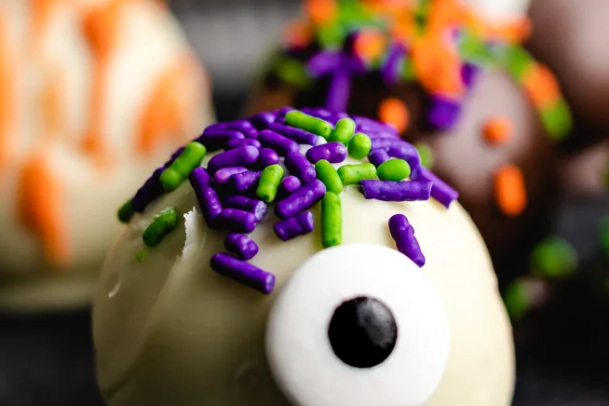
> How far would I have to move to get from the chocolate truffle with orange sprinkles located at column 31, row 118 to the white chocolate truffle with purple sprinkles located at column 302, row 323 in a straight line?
7.4 cm
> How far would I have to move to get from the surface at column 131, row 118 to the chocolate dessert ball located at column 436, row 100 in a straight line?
3.8 cm
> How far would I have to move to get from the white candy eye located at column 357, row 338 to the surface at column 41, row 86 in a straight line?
7.8 cm
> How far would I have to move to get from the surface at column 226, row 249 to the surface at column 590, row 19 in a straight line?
10.9 cm
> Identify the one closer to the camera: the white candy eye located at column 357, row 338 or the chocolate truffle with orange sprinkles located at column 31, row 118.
the white candy eye
